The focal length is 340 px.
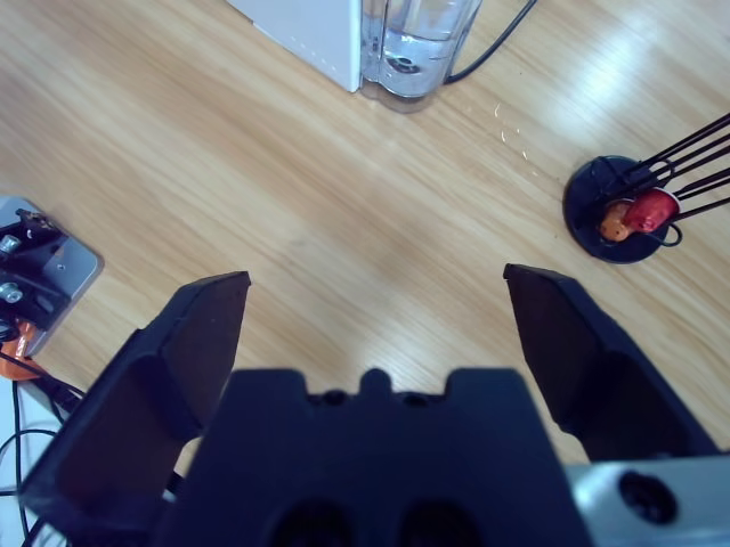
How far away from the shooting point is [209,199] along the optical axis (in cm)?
32.0

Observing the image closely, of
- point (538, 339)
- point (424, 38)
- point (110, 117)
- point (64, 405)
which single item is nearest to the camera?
point (538, 339)

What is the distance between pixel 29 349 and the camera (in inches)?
11.33

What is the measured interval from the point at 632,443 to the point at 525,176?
32.4 cm

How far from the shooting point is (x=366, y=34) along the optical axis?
0.272 m

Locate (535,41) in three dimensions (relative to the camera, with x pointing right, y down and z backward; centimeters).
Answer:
(17.1, -26.4, -35.6)

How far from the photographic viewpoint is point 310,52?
317mm

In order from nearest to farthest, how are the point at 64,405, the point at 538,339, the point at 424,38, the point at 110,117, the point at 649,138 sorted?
the point at 538,339
the point at 424,38
the point at 64,405
the point at 110,117
the point at 649,138

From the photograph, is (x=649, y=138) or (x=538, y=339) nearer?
(x=538, y=339)

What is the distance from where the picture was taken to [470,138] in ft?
1.120

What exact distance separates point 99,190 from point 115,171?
0.023 m

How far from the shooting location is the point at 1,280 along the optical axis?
0.851ft

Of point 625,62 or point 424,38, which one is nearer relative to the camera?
point 424,38

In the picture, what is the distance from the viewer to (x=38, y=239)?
0.283 m

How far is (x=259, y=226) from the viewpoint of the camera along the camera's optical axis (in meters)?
0.320

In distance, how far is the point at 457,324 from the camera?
0.323m

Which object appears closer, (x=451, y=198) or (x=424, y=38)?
(x=424, y=38)

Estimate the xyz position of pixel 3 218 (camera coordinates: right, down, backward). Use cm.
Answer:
(-34.0, -6.6, -29.8)

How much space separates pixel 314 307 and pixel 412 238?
114mm

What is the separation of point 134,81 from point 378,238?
0.285 m

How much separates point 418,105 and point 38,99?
1.230ft

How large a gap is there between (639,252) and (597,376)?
33.6cm

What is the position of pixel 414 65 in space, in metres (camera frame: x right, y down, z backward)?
(0.033, -0.187, -0.281)
